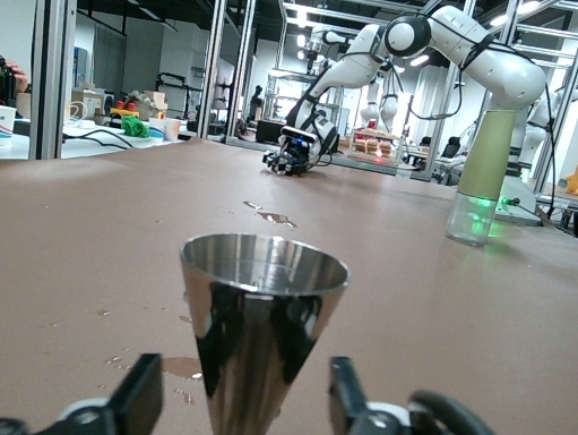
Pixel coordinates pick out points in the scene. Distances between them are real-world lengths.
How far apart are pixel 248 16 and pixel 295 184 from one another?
1.62m

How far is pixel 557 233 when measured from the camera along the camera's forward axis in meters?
1.10

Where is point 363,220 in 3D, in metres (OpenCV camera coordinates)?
(0.139, 0.006, 0.828)

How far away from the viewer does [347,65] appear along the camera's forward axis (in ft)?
4.07

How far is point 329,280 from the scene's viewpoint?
12.7 centimetres

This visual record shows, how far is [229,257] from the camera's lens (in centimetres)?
13.7

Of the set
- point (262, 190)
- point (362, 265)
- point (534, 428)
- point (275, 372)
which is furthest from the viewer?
point (262, 190)

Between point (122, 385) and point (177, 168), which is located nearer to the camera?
point (122, 385)

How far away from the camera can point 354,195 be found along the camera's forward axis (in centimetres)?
112.8

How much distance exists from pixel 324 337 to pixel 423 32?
934mm

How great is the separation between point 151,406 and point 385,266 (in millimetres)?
450

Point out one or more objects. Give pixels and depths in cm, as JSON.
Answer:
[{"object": "jigger", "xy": [258, 343], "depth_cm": 10.7}]

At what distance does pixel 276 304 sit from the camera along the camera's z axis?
0.10m

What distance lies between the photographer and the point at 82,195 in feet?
2.04

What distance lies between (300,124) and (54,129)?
736mm

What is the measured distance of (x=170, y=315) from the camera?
32.7cm

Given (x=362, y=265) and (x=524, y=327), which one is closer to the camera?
(x=524, y=327)

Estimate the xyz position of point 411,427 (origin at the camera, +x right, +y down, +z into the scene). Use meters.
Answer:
(0.032, 0.055, 0.114)
